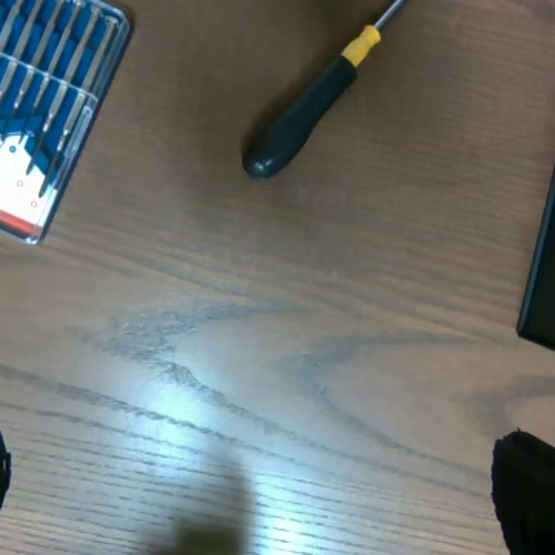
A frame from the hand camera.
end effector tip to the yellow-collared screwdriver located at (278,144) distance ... 19.3 centimeters
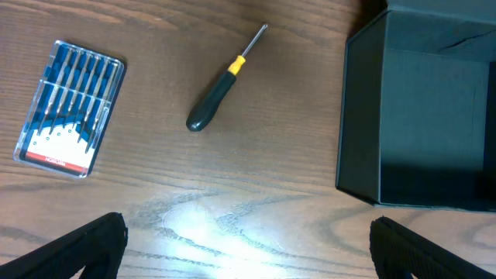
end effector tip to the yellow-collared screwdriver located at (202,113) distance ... 19.2 centimeters
